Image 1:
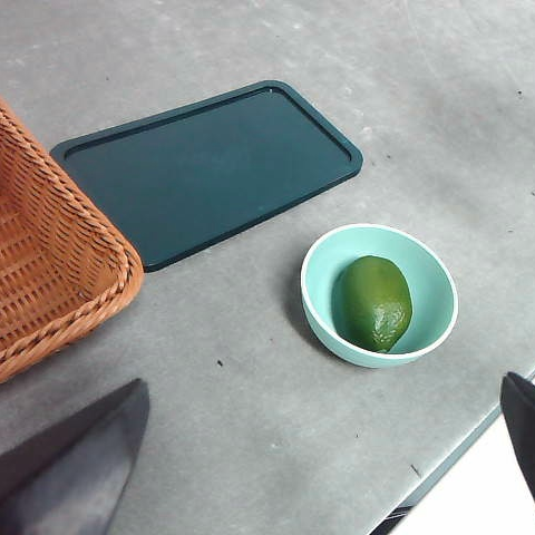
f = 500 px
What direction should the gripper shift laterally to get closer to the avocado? Right
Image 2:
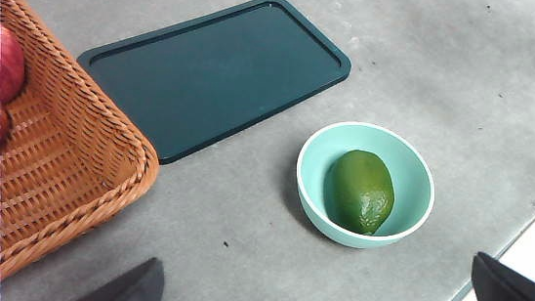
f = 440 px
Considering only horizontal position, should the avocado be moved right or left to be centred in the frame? Left
